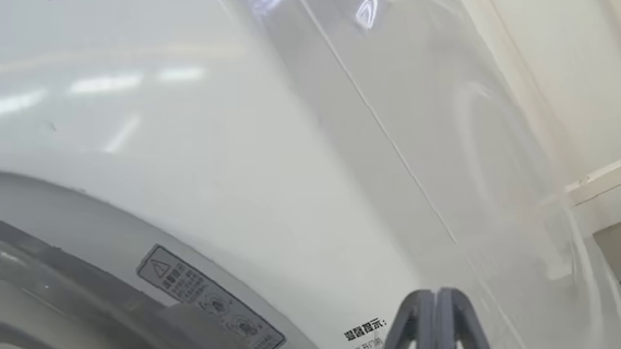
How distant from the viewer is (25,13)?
242 mm

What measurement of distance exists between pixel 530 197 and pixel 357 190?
9.37 inches

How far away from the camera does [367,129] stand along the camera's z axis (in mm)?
226

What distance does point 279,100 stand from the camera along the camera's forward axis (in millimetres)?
198

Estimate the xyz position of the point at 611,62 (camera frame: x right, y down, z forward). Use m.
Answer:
(0.450, -0.171, 0.749)

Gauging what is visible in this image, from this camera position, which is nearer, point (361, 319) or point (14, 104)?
point (361, 319)

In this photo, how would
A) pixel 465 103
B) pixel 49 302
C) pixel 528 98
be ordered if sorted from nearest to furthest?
1. pixel 49 302
2. pixel 465 103
3. pixel 528 98

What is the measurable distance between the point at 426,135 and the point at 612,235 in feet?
2.57

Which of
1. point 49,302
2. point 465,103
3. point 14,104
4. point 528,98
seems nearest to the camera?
point 49,302

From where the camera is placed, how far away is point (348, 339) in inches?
8.47

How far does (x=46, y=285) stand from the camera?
0.21m

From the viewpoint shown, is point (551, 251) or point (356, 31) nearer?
point (356, 31)

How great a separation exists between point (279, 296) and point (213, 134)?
0.07 m

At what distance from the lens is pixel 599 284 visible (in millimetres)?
450

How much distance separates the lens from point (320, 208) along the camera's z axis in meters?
0.20

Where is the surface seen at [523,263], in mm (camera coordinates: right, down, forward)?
(128, 54, 304)

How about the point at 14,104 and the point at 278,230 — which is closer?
the point at 278,230

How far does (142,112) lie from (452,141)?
0.16 metres

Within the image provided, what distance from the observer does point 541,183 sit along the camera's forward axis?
431 millimetres

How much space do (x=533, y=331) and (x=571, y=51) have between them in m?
0.63

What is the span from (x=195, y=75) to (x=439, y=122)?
0.14 meters

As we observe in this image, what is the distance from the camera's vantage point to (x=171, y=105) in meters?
0.22

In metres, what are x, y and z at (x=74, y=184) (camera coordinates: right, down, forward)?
(-0.099, 0.005, 0.252)
